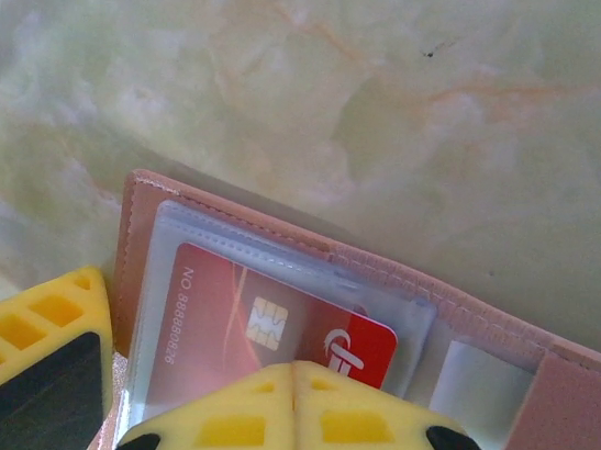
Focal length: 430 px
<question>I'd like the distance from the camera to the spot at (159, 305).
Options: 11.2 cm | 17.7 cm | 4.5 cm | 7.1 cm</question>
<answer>11.2 cm</answer>
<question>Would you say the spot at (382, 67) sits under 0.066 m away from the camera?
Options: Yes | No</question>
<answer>No</answer>
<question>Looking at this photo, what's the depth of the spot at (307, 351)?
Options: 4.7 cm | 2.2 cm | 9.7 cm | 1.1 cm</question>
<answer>9.7 cm</answer>
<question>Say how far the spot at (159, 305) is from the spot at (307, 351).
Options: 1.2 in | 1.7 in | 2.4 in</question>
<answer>1.7 in</answer>
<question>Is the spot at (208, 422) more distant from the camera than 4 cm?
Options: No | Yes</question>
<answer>Yes</answer>
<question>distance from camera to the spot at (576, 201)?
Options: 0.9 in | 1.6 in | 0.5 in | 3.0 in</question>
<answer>3.0 in</answer>
